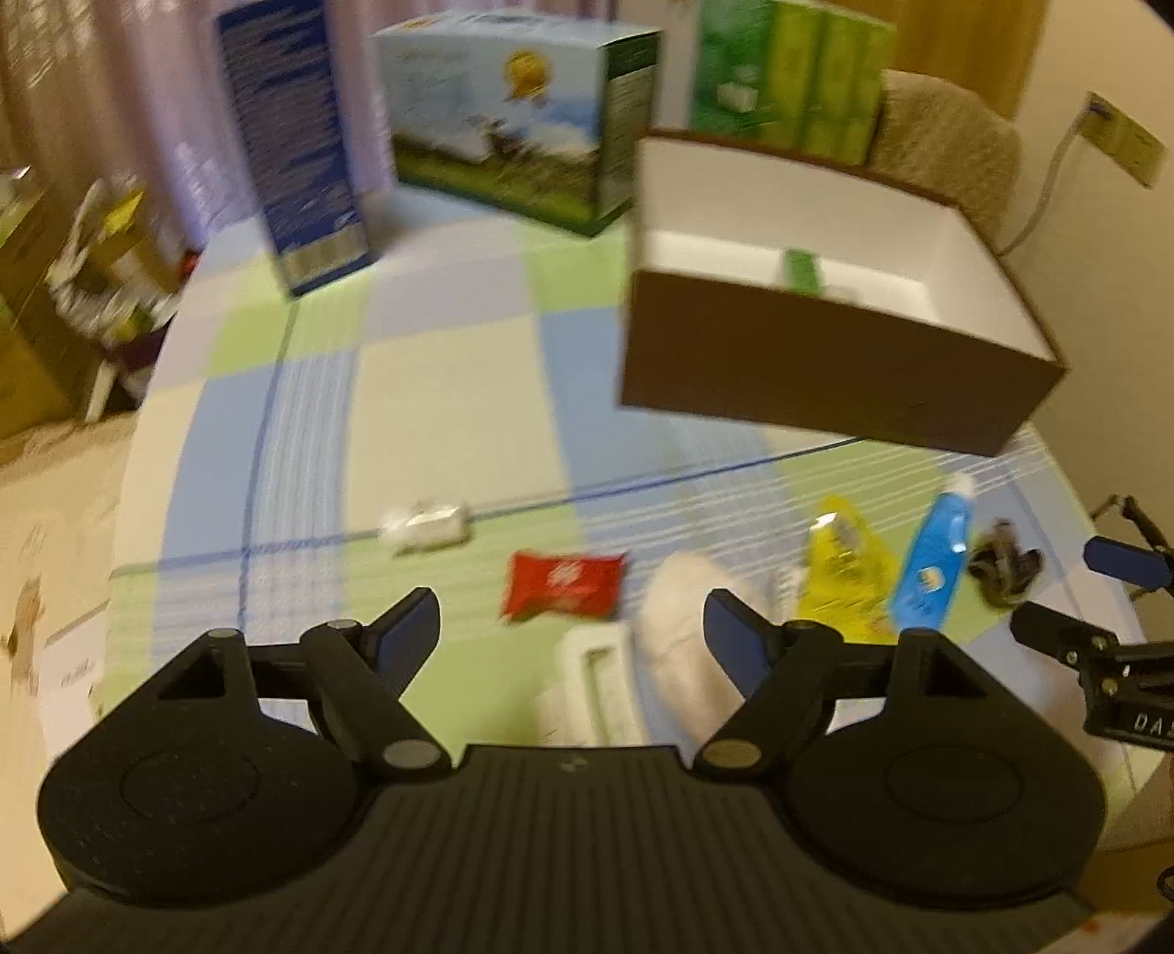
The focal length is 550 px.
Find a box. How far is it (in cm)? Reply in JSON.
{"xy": [939, 356], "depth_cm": 29.6}
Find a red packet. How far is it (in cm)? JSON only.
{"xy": [569, 584], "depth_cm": 28.2}
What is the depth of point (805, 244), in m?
0.497
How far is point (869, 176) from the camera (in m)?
0.418
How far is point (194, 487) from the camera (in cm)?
33.1
